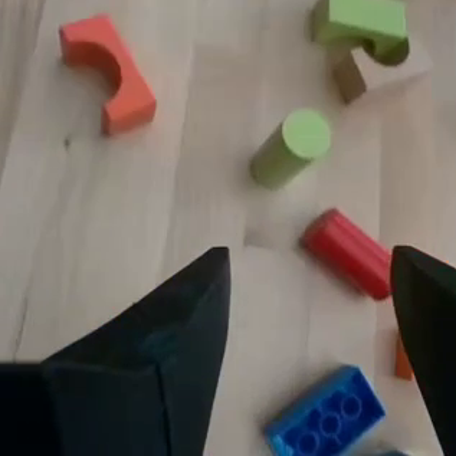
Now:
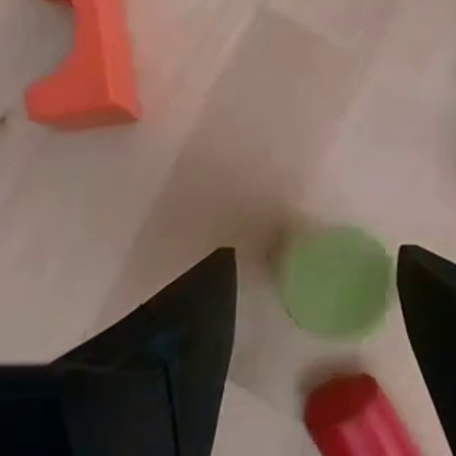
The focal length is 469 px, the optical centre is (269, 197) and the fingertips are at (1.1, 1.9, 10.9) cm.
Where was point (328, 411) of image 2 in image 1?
[316, 229]
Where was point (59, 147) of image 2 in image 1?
[109, 148]
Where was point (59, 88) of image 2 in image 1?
[125, 101]
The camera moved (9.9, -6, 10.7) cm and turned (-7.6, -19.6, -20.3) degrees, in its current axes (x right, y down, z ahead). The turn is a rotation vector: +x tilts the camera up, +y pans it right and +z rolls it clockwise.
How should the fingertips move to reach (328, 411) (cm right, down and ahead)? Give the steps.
In image 1: (316, 229)
Lens distortion: small
Without the rotation = (316, 229) rotated by (7.6, 19.6, 20.3) degrees = (482, 213)
Parallax in y = 213 - 411 = -198 px
Pixels from centre = 213 - 197 = 16 px
Depth = (focal length * move down - pixels from centre * move ahead) / parallax = (469 * (-6) - 16 * 10.7) / (-198) = (-2814 - 171.2) / (-198) = -2985.2 / (-198) = 15.1 cm
Right of the camera = (x - centre x) * depth / focal length = (328 - 269) * 15.1 / 469 = 1.9 cm
Down from the camera = (y - centre y) * depth / focal length = (411 - 197) * 15.1 / 469 = 6.9 cm
From the fingertips = (right, down, depth) - fingertips = (1.9, 6.9, 15.1) - (1.1, 1.9, 10.9) = (0.8, 5.0, 4.2) cm
Between the fingers? no
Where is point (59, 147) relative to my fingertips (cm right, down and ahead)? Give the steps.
In image 1: (109, 148)
Lens distortion: small
Without the rotation = (109, 148) rotated by (7.6, 19.6, 20.3) degrees = (307, 64)
Parallax in x = 307 - 59 = 248 px
Pixels from centre = 307 - 269 = 38 px
Depth = (focal length * move right - pixels from centre * move ahead) / parallax = (469 * 9.9 - 38 * 10.7) / 248 = (4643.1 - 406.6) / 248 = 4236.5 / 248 = 17.1 cm
Right of the camera = (x - centre x) * depth / focal length = (59 - 269) * 17.1 / 469 = -7.7 cm
Down from the camera = (y - centre y) * depth / focal length = (147 - 197) * 17.1 / 469 = -1.8 cm
From the fingertips = (right, down, depth) - fingertips = (-7.7, -1.8, 17.1) - (1.1, 1.9, 10.9) = (-8.8, -3.7, 6.2) cm
Between the fingers? no
